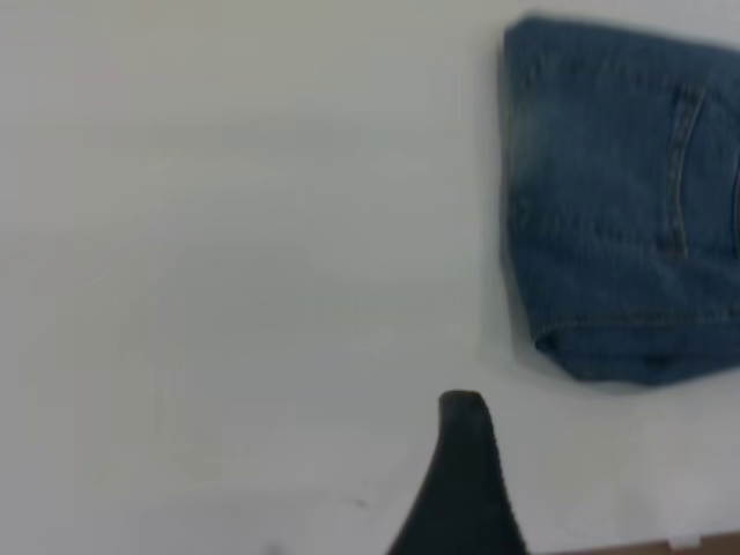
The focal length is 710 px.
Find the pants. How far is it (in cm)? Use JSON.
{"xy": [624, 208], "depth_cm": 44.7}
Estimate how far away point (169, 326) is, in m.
0.407
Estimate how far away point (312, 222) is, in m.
0.442
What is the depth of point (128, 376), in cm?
39.4
